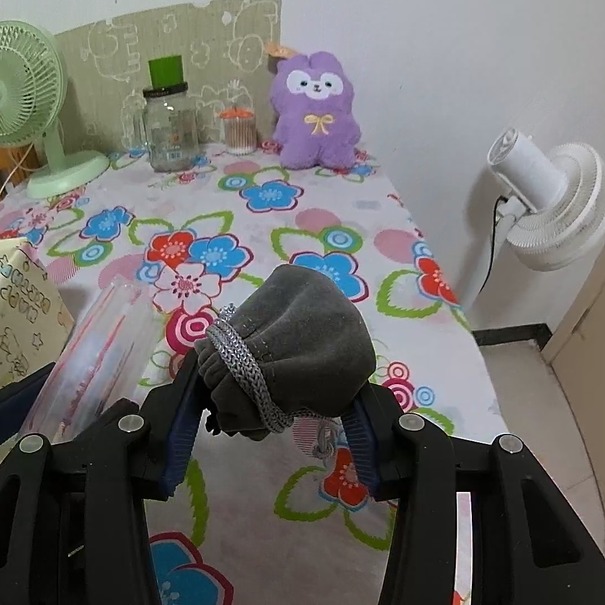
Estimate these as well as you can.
Operator: If I tell you to grab whichever is farther left in the image, which do you take, the white floor fan at [556, 214] or the green cap at [166, 71]?
Robot: The green cap.
Operator: In standard image coordinates, where y grows downward, which of the grey drawstring pouch at [305, 337] or the green cap at [166, 71] has the smaller y value?
Robot: The green cap.
Operator: A laser rangefinder at the camera fires one pulse that strikes both the white floor fan at [556, 214] and the grey drawstring pouch at [305, 337]. Does the reflection off the white floor fan at [556, 214] come back later?
Robot: Yes.
Operator: Would the green cap at [166, 71] need a longer hook than the grey drawstring pouch at [305, 337] to pull it in to the camera?
Robot: Yes.
Operator: Drawing a vertical line through the green desk fan at [11, 78], how many of the white floor fan at [556, 214] and the green desk fan at [11, 78] lie strictly to its right in the picture: one or none?
Robot: One.
Operator: Suppose the length of the purple plush rabbit at [311, 93] minus the length of the grey drawstring pouch at [305, 337] came out above zero. Must something have gone wrong?
Robot: No.
